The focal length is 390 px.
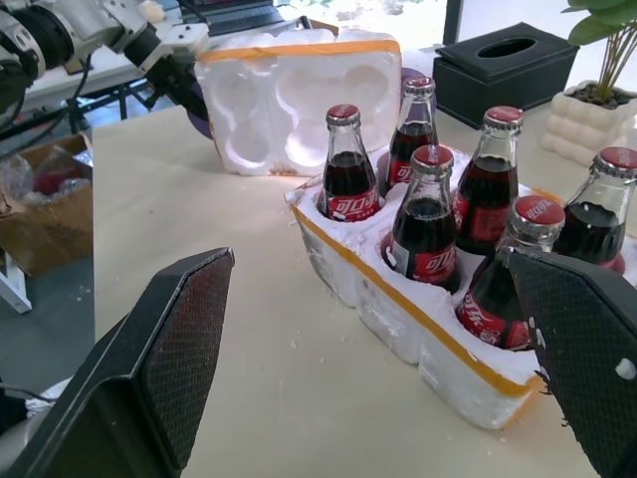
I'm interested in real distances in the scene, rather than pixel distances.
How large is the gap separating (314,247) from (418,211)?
13.3 centimetres

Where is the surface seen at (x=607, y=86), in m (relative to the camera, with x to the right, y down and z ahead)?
(0.398, -0.206, 0.527)

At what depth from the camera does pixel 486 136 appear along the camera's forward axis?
0.971 ft

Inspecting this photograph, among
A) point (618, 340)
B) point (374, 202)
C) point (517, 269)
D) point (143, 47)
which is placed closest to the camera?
point (618, 340)

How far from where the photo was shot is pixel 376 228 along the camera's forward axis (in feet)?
1.105

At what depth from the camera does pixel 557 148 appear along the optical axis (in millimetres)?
559

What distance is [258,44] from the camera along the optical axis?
0.449 m

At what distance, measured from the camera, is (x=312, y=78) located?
479 millimetres

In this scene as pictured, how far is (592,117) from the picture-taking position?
0.518m

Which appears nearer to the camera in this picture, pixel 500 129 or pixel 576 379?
pixel 576 379

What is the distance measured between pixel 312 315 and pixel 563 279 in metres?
0.332

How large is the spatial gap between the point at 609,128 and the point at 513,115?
34.3 centimetres

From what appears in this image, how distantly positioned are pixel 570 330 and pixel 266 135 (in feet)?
1.629

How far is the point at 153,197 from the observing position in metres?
0.588

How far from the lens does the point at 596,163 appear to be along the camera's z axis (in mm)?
246

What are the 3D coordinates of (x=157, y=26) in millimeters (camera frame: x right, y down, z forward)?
(-196, -265, 485)

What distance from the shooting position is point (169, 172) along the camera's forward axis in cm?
63.6

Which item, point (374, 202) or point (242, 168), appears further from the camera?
point (242, 168)

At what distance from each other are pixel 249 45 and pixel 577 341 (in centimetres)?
46.5

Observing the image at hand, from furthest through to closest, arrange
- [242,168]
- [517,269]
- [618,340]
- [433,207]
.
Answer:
1. [242,168]
2. [433,207]
3. [517,269]
4. [618,340]

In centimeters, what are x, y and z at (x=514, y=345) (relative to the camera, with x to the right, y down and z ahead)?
(12.9, 6.9, 25.1)

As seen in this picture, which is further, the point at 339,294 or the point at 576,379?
the point at 339,294

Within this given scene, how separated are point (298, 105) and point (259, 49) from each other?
83 millimetres
